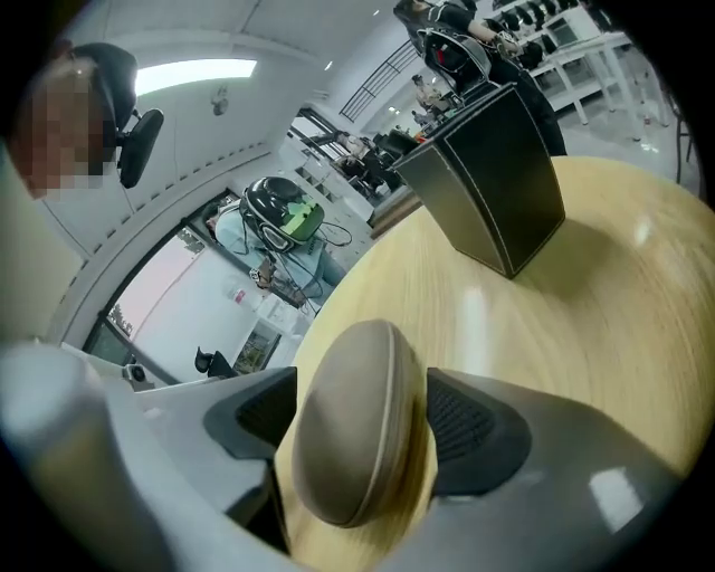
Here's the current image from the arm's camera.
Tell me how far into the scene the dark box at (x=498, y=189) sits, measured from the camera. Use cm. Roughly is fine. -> 8 centimetres
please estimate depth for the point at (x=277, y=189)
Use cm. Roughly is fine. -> 71 centimetres
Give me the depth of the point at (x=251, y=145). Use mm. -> 2119 millimetres
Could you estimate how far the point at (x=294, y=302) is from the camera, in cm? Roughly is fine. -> 225 centimetres
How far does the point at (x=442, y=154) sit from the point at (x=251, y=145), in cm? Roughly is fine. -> 361 centimetres
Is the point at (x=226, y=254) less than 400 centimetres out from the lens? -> Yep
